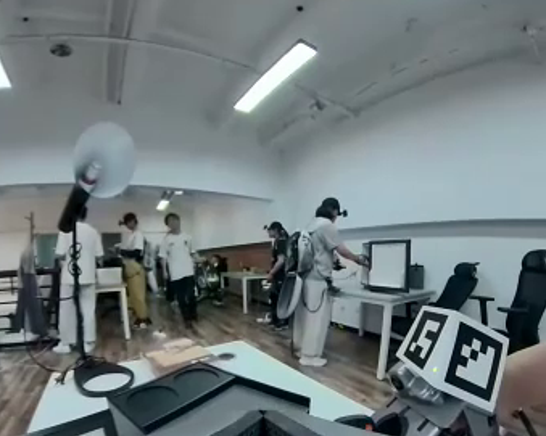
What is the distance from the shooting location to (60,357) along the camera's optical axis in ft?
6.013

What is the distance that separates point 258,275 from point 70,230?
414.0 centimetres

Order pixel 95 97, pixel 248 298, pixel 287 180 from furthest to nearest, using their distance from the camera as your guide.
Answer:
pixel 248 298
pixel 287 180
pixel 95 97

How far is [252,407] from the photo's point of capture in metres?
0.280

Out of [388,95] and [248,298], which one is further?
[248,298]

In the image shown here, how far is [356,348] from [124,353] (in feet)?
9.112

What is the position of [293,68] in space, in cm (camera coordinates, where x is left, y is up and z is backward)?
(-19.5, 139.2, -222.6)

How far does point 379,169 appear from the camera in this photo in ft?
9.822

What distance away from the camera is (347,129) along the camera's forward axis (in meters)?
3.419

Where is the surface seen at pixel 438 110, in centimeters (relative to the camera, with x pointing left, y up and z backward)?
(-175.8, 126.0, -242.7)

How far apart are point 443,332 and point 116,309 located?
548.1 centimetres

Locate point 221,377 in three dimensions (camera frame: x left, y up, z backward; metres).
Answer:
(0.090, -0.272, -0.353)

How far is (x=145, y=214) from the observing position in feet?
19.141

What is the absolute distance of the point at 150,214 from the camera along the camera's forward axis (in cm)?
589.8

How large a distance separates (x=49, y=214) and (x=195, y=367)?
6548mm

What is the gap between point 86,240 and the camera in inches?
90.34

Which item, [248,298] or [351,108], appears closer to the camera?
[351,108]

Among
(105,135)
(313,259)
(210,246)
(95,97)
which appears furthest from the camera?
(210,246)

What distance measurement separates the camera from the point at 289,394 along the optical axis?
0.987 feet

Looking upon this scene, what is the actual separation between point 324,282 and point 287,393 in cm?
200.0

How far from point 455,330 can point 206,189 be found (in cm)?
380.7

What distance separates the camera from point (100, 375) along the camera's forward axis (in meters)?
0.433

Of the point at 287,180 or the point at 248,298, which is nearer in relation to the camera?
the point at 287,180
